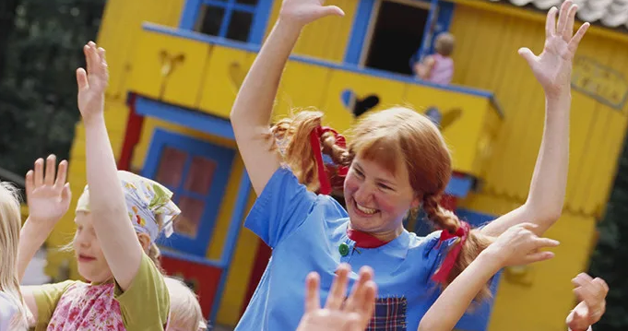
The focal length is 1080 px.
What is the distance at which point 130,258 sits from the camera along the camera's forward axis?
2677mm

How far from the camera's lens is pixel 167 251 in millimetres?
11918

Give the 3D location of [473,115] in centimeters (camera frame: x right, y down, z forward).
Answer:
(161, -50, 1108)

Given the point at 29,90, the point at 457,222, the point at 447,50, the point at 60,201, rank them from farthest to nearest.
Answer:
the point at 29,90 > the point at 447,50 > the point at 60,201 > the point at 457,222

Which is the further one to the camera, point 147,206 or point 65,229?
point 65,229

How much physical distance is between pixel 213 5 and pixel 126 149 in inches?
78.6

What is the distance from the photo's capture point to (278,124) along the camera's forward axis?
113 inches

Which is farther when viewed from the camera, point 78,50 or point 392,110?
point 78,50

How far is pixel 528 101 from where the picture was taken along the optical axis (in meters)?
12.3

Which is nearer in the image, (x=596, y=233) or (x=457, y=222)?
(x=457, y=222)

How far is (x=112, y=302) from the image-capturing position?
290 cm

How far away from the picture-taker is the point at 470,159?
36.6 ft

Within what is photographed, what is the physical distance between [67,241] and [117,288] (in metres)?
10.1

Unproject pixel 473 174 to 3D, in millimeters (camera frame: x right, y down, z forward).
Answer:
(1681, 100, 11526)

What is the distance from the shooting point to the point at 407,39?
1405 cm

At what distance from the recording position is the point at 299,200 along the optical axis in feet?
9.16

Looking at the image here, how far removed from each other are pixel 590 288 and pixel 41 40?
2099 cm

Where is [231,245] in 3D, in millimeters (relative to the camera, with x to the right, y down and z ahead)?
(-929, 908, 12184)

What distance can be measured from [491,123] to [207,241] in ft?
11.8

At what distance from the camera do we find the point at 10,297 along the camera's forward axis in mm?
2682

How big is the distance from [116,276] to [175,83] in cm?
942

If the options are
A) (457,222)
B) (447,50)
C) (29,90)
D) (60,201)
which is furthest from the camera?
(29,90)

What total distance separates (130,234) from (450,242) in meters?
0.79
